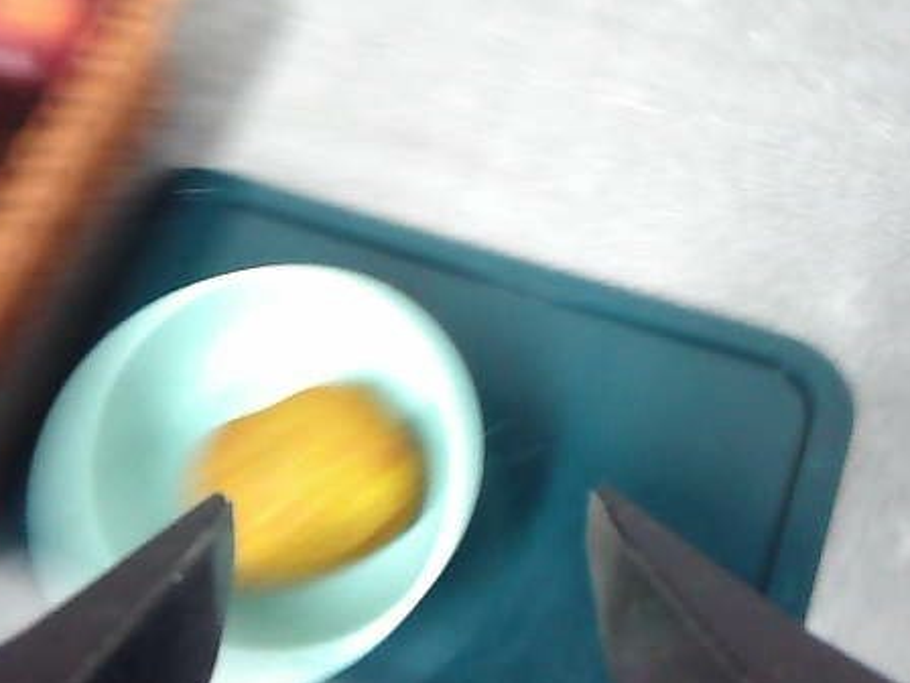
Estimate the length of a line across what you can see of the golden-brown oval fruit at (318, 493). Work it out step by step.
Real size ≈ 5.1 cm
Opposite edges: (278, 402), (350, 564)
Size in pixels = sqrt((350 - 278)^2 + (564 - 402)^2) = 177 px
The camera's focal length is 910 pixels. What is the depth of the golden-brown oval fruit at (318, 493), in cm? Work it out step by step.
Distance from the camera = focal length * real size / size in pixels = 910 * 5.1 / 177 = 26.2 cm
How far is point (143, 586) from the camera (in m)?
0.095
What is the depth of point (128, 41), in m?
0.318
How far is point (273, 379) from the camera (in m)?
0.302
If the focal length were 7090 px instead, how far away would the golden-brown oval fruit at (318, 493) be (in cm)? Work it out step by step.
Distance from the camera = focal length * real size / size in pixels = 7090 * 5.1 / 177 = 204.3 cm
